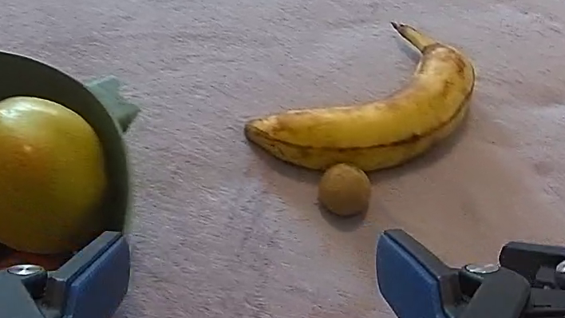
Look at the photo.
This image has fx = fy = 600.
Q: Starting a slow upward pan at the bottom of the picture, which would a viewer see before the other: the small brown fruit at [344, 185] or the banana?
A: the small brown fruit
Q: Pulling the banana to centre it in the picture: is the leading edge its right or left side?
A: left
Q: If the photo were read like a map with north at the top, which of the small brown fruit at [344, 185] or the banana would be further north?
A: the banana
